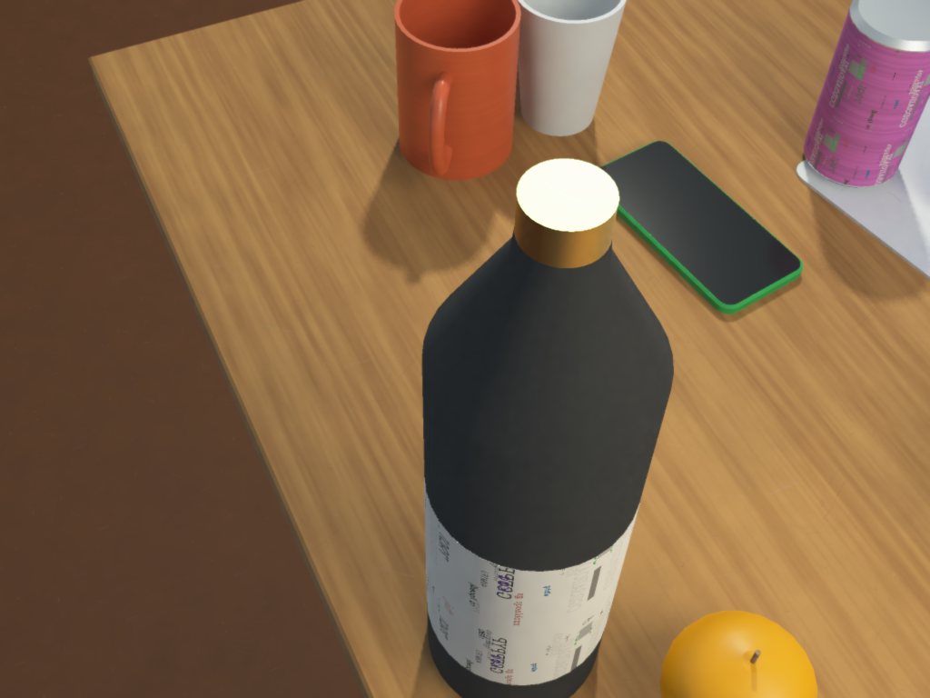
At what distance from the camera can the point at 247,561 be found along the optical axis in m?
1.630

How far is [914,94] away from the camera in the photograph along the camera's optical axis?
0.710 m

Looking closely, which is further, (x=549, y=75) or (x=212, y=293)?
(x=549, y=75)

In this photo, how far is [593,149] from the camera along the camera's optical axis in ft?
2.622

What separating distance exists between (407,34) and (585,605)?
393 mm

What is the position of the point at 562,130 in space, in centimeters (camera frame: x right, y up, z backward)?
(7.0, 15.6, -80.2)

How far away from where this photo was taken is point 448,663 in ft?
1.763

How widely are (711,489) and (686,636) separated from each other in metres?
0.126

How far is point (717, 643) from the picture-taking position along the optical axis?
0.508 meters

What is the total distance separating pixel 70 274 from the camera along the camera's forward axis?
1.958 metres

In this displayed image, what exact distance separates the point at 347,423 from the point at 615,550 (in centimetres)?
24.9

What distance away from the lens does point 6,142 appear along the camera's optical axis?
85.07 inches

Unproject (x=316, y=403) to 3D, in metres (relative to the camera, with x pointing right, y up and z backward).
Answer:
(-0.087, -0.032, -0.662)

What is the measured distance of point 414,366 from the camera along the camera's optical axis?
2.228 ft

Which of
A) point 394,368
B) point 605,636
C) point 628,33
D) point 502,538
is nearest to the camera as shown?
point 502,538

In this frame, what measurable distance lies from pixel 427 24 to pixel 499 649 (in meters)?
0.445

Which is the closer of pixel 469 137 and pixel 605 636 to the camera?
pixel 605 636
